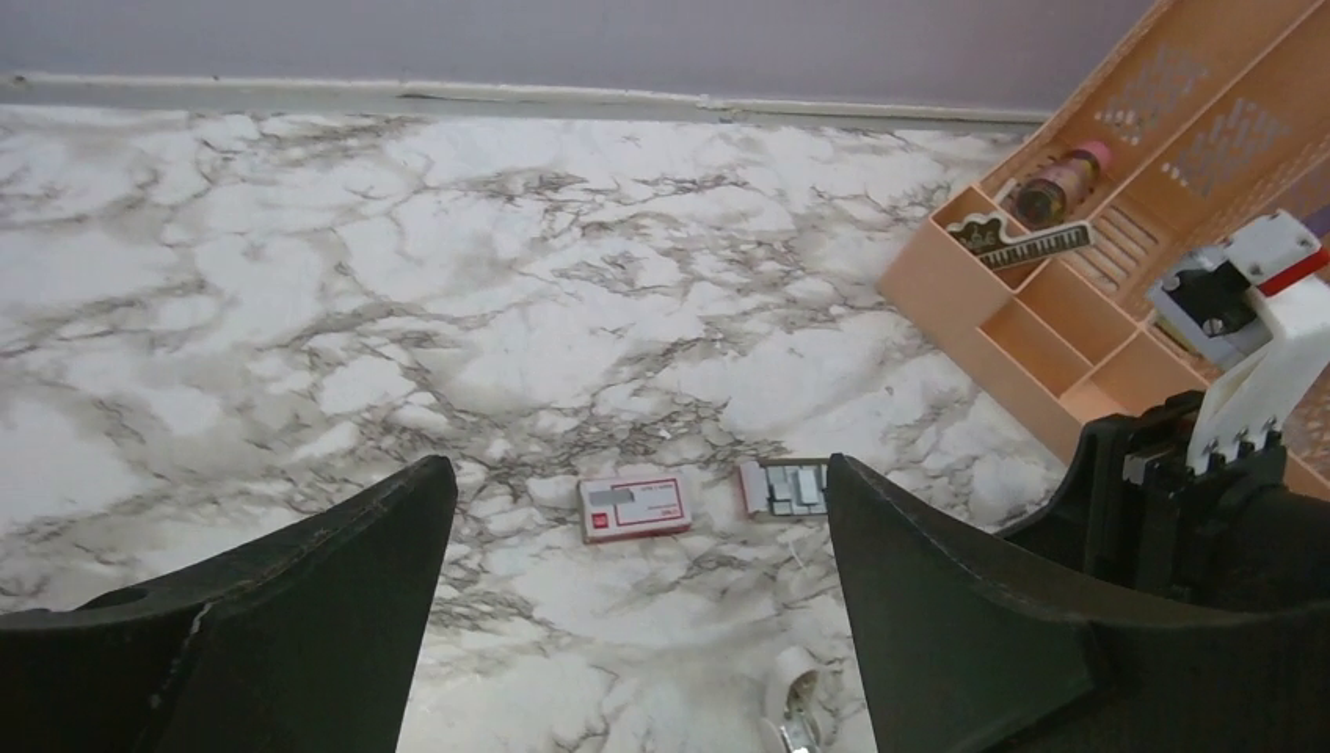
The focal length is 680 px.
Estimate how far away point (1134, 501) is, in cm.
23.6
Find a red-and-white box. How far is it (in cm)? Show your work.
Pixel: (634, 509)
Edge pixels: (583, 512), (687, 502)
Span in pixels = sqrt((687 - 583)**2 + (512 - 502)**2) = 104 px
Real span ~ 6.6 cm
Distance from the camera = focal length * real span / span in pixels = 680 * 6.6 / 104 = 43.2 cm
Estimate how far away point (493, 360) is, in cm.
47.1
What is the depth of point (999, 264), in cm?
51.4
